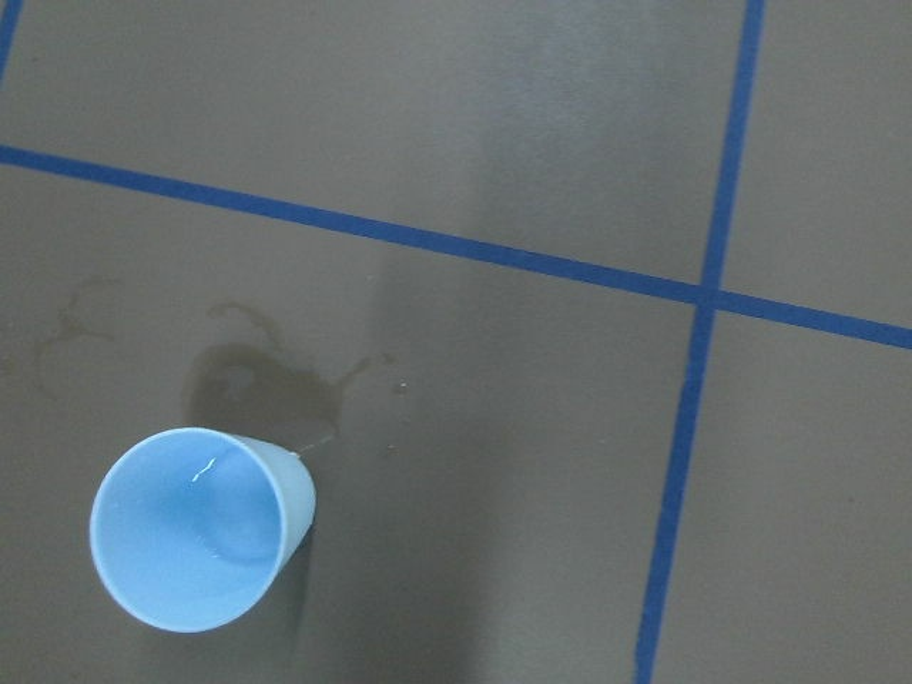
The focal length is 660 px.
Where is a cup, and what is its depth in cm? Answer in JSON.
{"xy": [201, 512], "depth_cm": 32.0}
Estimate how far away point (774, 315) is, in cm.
32.8
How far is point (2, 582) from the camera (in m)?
0.34
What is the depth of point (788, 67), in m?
0.34
